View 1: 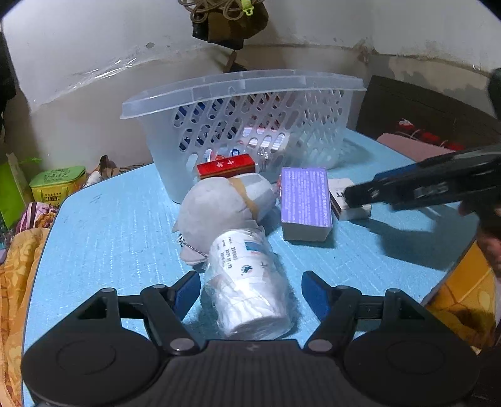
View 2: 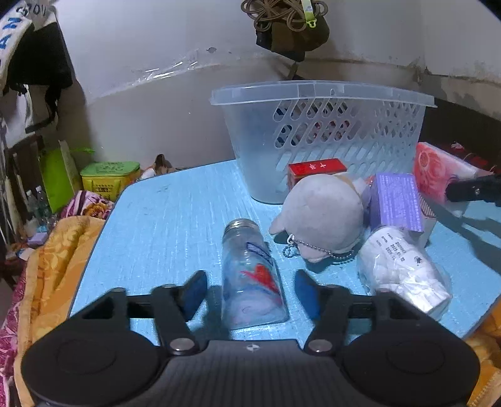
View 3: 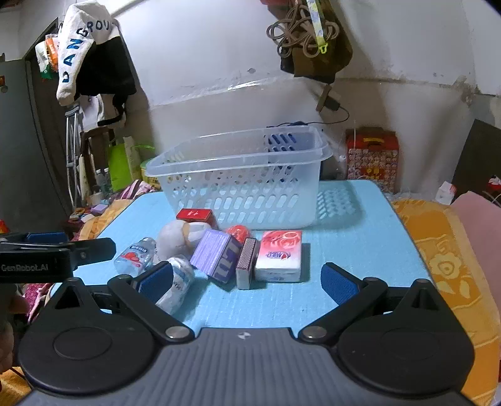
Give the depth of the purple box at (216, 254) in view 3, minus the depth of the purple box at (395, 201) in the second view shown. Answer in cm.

10.1 centimeters

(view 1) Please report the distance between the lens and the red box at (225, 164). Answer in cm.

about 21.7 centimeters

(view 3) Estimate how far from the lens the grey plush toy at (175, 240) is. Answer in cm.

about 29.1 centimeters

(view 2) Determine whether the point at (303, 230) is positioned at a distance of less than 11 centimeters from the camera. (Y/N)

N

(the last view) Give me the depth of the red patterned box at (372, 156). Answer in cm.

about 95.0 centimeters

